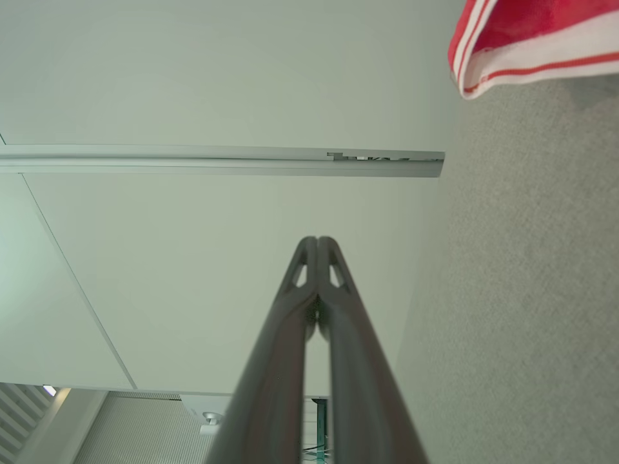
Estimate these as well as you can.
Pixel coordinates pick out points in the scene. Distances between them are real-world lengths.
From point (176,18) to point (26,372) it is 1478 millimetres.
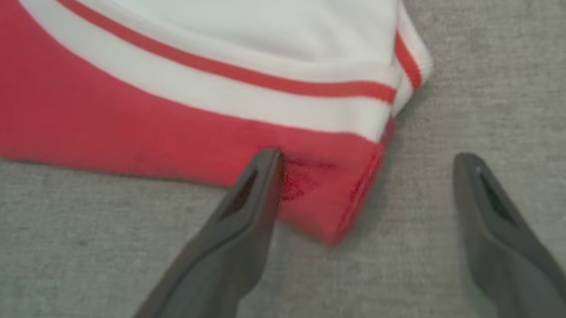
From point (220,12) to point (78,292) it is 81 millimetres.
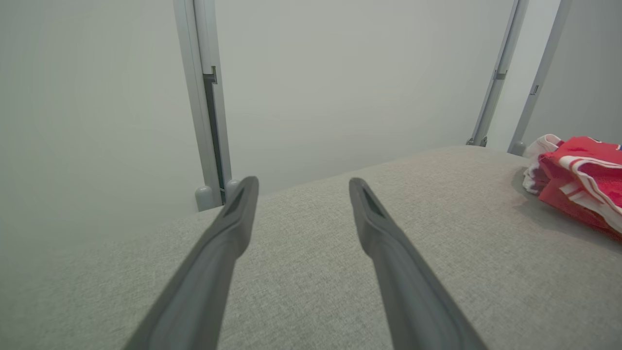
From point (254,92) to point (270,269) it is 425 millimetres.
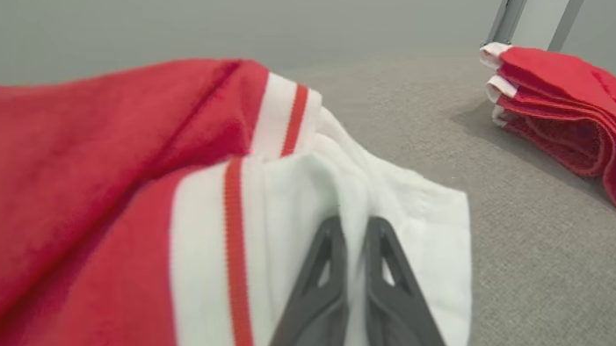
From point (594,39) to point (286,47) it is 695 millimetres.
